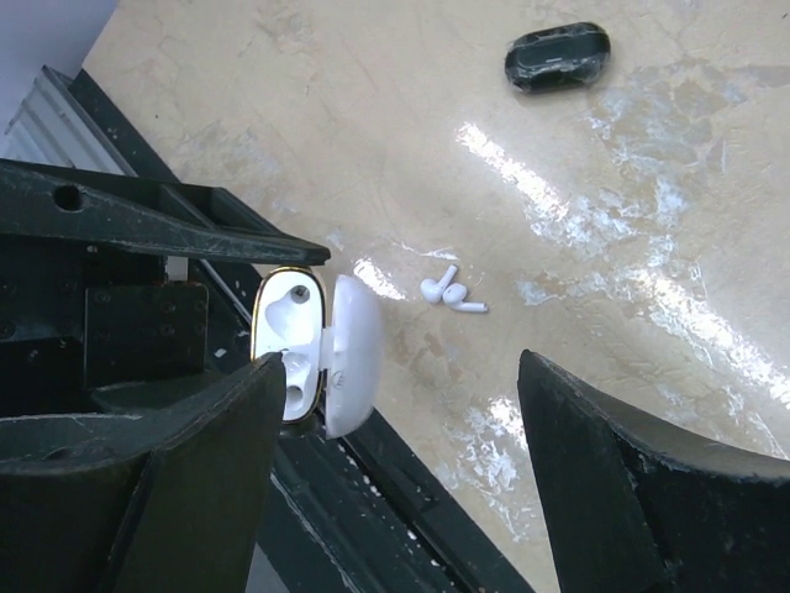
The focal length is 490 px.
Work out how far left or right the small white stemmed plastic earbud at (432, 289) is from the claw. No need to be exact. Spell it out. Right: two centimetres.
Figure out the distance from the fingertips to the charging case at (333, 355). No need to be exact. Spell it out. Two centimetres.
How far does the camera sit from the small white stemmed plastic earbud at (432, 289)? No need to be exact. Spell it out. Thirty-four centimetres.
